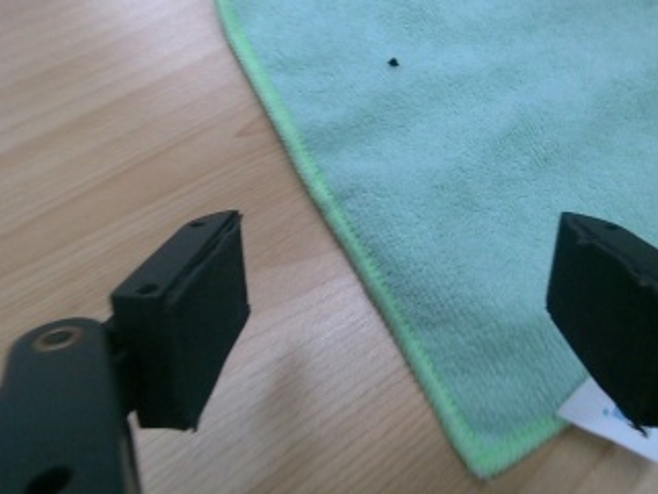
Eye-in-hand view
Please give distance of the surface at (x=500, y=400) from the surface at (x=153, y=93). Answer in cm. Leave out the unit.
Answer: 18.0
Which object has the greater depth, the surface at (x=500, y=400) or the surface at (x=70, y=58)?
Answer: surface at (x=70, y=58)
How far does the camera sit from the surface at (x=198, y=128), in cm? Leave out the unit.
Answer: 18.6
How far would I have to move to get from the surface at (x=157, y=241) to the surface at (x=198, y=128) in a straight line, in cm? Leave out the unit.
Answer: 5.2
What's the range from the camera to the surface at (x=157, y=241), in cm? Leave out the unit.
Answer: 16.4
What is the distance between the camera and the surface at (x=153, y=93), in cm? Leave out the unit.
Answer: 19.4
